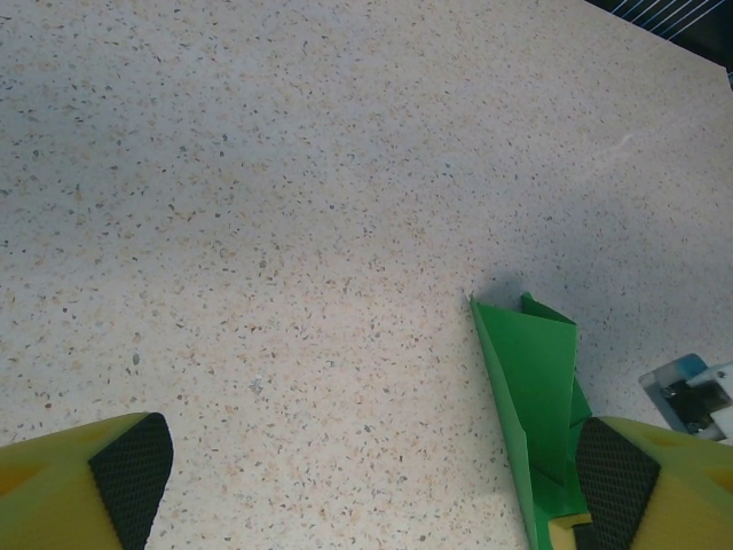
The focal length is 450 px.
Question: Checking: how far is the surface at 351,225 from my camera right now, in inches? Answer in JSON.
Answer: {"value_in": 11.9}

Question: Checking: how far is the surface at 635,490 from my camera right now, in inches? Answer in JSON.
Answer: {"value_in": 2.9}

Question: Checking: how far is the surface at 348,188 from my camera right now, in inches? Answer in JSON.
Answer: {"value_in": 12.1}

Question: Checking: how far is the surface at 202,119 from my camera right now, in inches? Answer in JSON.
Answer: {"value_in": 10.8}

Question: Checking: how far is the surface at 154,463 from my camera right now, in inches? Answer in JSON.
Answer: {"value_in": 3.4}

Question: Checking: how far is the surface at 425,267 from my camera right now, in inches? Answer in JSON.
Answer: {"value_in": 12.6}

